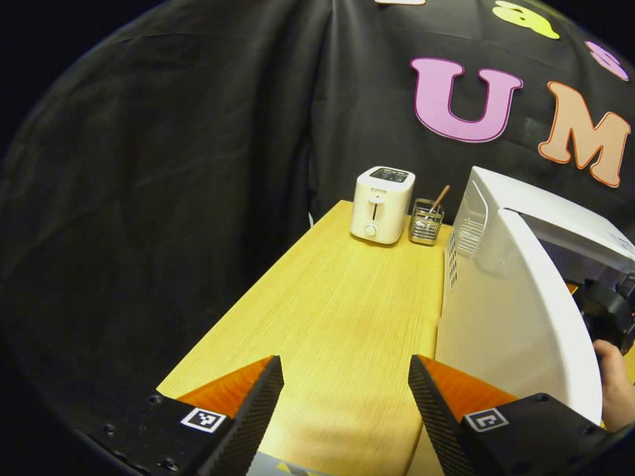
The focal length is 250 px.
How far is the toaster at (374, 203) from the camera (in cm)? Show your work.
Actual size ≈ 12.7 cm
Edge pixels: (353, 199), (407, 210)
Size in the image = √((407 - 353)² + (210 - 199)²) = 55 px
Depth = focal length · actual size / size in the image = 250 · 12.7 / 55 = 57.7 cm
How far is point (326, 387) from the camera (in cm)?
27.4
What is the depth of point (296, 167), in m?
0.75
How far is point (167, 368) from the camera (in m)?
0.39
